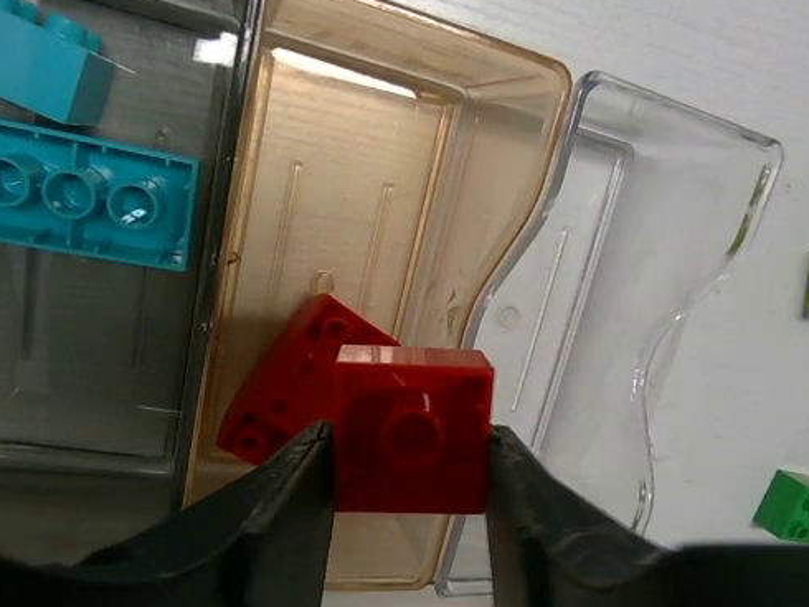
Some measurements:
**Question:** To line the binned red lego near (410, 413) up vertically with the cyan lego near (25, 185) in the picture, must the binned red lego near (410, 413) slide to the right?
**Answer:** No

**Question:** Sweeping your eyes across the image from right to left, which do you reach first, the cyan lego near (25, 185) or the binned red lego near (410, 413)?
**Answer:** The binned red lego

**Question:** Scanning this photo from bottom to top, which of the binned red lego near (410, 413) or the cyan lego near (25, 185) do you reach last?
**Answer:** The cyan lego

